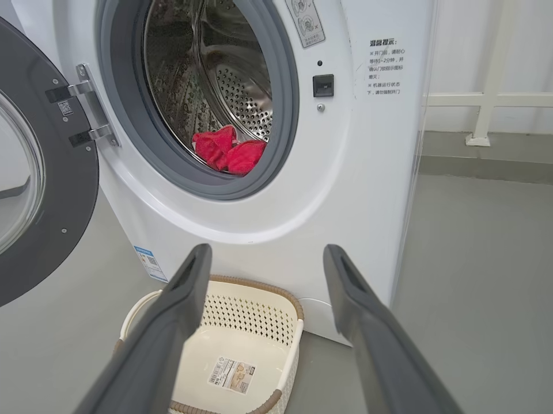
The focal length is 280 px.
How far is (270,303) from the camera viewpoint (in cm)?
49.5

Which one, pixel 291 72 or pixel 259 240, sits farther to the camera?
pixel 259 240

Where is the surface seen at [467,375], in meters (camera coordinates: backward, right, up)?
(-0.448, 0.297, -0.263)

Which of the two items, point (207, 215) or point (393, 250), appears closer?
point (393, 250)

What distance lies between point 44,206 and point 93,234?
0.574 m

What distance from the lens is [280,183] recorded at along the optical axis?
0.387 meters

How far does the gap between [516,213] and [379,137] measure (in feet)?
2.272

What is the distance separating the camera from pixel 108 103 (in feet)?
1.461

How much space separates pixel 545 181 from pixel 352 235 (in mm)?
819

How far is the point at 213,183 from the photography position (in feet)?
1.510

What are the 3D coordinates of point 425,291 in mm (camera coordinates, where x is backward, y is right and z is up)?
(-588, 301, -172)

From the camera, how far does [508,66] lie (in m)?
0.858

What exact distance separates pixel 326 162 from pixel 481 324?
0.440m

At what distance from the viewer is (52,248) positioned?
0.429m

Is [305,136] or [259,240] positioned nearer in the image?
[305,136]

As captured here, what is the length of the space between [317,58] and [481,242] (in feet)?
2.070

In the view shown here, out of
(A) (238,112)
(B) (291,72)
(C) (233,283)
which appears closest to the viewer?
(B) (291,72)

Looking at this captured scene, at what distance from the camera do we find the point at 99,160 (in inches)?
20.23

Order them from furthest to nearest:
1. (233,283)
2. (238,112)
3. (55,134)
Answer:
(238,112) → (233,283) → (55,134)

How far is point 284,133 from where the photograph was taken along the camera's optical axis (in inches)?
13.38

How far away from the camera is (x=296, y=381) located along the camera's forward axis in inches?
18.54

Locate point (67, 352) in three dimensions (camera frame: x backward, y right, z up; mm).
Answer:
(-560, -444, -311)

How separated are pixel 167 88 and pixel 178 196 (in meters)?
0.217
